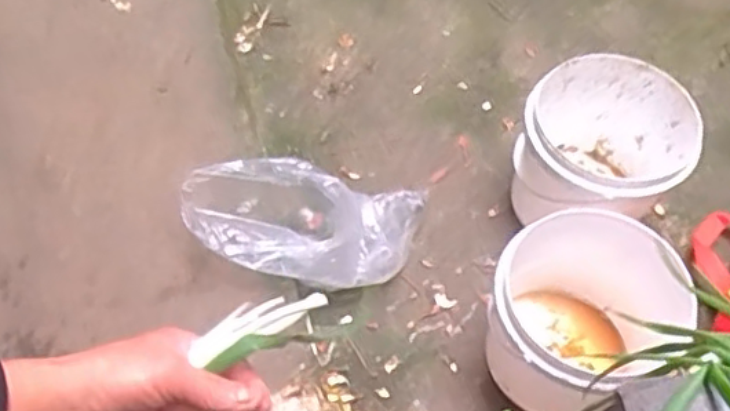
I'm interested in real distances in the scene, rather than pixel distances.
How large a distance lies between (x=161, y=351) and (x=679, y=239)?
85.8 centimetres

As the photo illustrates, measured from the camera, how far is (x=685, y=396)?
0.547 meters

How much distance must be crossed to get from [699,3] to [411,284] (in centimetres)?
71.0

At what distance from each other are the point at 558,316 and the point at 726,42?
23.14 inches

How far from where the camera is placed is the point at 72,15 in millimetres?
1263

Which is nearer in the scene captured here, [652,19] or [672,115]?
[672,115]

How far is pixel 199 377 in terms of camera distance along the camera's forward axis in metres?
0.448

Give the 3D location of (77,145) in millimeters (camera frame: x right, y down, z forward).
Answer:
(-414, -86, 1094)

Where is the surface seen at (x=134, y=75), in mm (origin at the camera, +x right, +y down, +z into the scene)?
(-349, -196, 1155)

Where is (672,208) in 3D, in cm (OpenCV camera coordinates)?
(43.3, 0.6, 114.3)

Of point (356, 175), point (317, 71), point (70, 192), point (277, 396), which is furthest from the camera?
point (317, 71)

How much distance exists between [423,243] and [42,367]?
72.1 cm

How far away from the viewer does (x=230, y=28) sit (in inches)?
50.78

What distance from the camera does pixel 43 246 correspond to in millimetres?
990

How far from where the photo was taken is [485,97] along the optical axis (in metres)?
1.252

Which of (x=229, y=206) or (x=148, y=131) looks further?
(x=148, y=131)

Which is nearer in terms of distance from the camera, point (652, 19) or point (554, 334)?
point (554, 334)

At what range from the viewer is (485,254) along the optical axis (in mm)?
1086

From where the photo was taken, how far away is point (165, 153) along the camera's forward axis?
3.637 ft

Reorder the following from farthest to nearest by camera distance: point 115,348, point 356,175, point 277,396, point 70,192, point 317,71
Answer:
point 317,71 > point 356,175 > point 70,192 > point 277,396 > point 115,348

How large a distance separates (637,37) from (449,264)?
1.723 ft

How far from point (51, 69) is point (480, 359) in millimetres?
735

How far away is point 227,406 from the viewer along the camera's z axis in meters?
0.452
